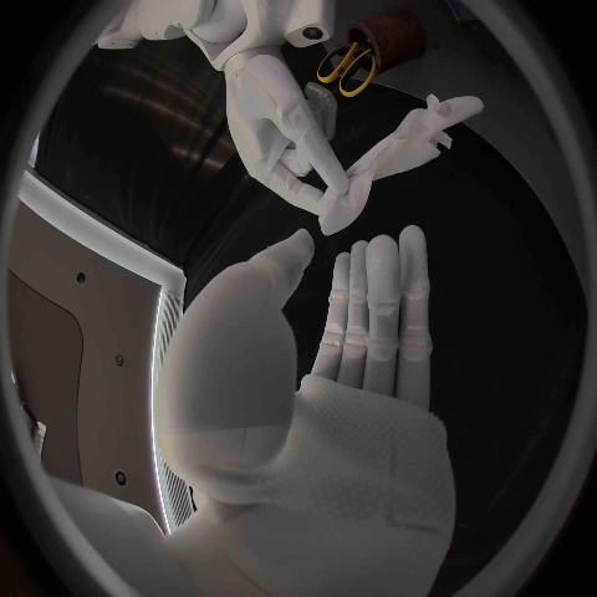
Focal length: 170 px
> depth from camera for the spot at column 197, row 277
Approx. 1111mm
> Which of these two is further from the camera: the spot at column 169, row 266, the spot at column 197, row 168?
The spot at column 169, row 266
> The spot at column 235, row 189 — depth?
Approx. 1051mm
